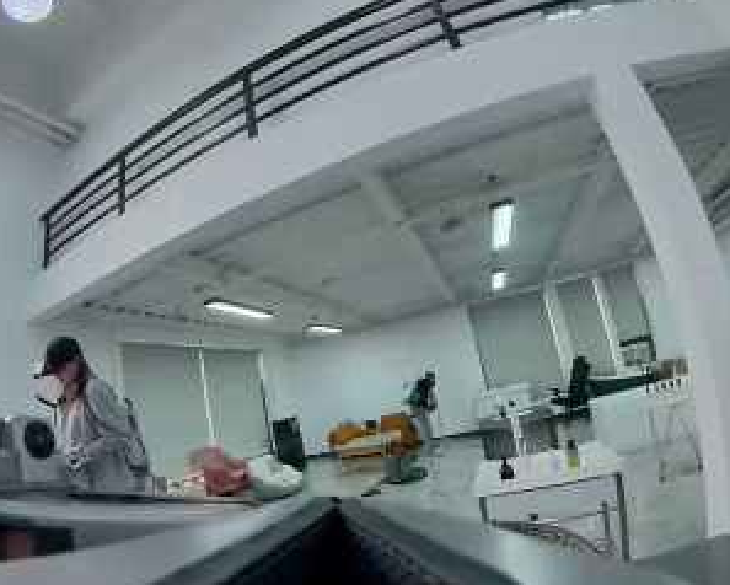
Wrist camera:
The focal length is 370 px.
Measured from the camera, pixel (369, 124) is 198.4 cm away.
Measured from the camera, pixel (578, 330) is 543.3 cm away.
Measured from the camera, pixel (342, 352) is 562.9 cm away.
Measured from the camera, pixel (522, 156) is 273.3 cm away.
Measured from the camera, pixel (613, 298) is 546.0 cm away.
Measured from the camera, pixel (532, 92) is 173.0 cm away.
